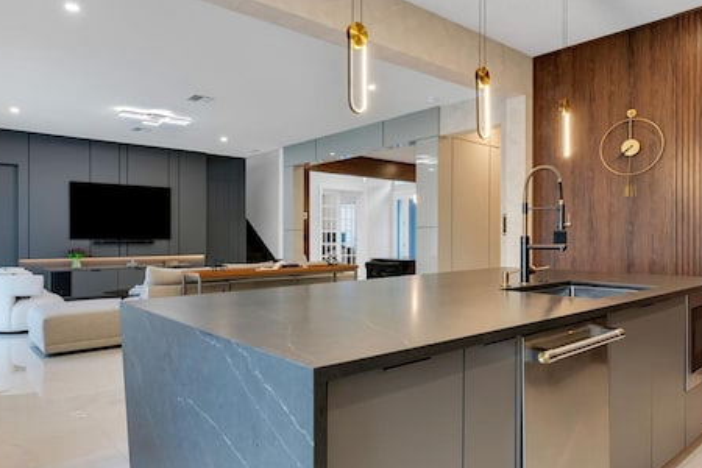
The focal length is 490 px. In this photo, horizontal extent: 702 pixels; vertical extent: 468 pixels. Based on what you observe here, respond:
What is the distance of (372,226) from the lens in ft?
43.4

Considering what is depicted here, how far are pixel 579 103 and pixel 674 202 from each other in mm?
1223

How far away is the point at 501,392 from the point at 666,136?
3798 mm

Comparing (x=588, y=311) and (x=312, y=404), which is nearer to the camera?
(x=312, y=404)

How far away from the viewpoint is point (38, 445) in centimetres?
252

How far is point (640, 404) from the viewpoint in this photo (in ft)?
6.70

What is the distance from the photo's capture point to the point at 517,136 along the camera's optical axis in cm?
509

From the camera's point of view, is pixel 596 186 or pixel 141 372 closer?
pixel 141 372

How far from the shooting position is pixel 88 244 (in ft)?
28.9

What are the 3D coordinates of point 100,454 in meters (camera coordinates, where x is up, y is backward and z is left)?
(-1.14, -2.44, 1.30)

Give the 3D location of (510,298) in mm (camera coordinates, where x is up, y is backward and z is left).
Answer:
(-255, -1946, -619)

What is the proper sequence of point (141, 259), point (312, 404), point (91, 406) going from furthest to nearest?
point (141, 259), point (91, 406), point (312, 404)

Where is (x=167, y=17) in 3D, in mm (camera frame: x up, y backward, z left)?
(1732, -3968, 1479)

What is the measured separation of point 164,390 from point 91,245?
8.60m

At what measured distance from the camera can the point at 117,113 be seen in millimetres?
6849

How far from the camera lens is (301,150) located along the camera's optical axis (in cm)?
916

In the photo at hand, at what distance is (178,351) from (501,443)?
904mm

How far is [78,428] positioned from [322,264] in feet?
11.6

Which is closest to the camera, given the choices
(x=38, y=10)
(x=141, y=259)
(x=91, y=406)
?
(x=91, y=406)

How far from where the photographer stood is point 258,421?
3.30 ft

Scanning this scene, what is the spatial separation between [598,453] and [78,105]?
22.8 feet

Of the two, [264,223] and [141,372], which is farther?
[264,223]

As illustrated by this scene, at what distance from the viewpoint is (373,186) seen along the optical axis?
1321cm
